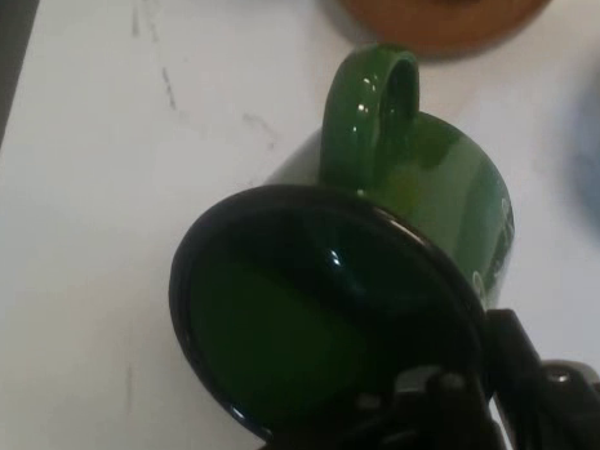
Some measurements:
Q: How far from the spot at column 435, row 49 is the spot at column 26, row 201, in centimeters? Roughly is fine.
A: around 27 centimeters
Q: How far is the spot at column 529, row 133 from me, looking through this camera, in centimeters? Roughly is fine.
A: around 42 centimeters
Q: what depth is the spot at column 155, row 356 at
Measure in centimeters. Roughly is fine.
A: around 46 centimeters
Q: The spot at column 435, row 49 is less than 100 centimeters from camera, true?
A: yes
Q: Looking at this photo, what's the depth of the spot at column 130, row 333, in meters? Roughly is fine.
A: around 0.46 meters
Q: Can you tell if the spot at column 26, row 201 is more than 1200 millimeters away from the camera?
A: no
